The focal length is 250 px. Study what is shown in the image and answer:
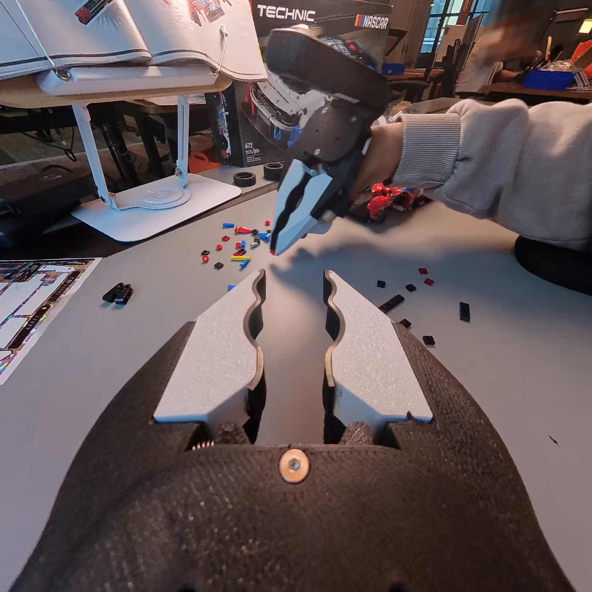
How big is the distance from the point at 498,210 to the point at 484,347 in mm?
176

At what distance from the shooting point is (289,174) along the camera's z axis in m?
0.28

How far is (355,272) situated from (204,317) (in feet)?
0.74

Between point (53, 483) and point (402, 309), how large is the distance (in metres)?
0.29

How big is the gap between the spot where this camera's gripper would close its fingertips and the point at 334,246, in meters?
0.19

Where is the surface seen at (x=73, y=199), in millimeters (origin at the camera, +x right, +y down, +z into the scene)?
(-318, -138, 355)

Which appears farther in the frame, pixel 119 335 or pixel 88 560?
pixel 119 335

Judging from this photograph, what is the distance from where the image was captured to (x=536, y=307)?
0.26 metres

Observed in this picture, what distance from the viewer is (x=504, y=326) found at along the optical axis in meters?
0.24

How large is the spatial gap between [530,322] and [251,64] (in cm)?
54.2

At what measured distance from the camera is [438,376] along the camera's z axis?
0.241 feet

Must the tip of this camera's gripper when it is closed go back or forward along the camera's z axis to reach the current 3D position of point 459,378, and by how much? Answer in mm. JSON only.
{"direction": "forward", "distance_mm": 45}

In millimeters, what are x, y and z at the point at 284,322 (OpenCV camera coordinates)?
(-11, 26, 235)

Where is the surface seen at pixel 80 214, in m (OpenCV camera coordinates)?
(-0.318, -0.120, 0.366)

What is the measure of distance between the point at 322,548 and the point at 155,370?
6.1 centimetres

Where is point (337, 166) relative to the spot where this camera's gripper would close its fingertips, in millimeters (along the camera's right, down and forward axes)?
(40, -110, 87)

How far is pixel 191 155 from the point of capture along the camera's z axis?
6.108 feet

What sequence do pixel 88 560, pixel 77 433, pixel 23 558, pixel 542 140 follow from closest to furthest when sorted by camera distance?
pixel 88 560
pixel 23 558
pixel 77 433
pixel 542 140

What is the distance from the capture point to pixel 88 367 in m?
0.20

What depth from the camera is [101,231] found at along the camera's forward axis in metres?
0.34

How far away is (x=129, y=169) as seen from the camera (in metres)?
1.58

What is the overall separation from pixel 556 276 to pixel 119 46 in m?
0.52

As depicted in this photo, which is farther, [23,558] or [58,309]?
[58,309]

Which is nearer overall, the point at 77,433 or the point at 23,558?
the point at 23,558

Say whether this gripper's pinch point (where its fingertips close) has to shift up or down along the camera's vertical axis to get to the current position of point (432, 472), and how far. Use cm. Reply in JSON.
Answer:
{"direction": "down", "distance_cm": 4.9}

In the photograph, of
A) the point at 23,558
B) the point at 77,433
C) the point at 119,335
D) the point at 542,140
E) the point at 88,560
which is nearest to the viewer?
the point at 88,560

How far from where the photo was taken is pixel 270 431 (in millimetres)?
166
